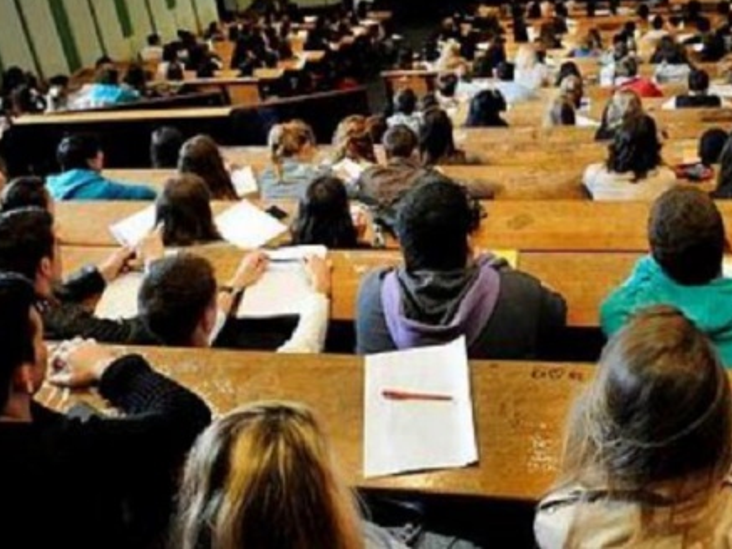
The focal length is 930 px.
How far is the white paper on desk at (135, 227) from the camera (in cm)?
320.5
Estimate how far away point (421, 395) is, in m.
1.874
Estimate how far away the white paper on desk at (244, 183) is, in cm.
434.4
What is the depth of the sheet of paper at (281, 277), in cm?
265.0
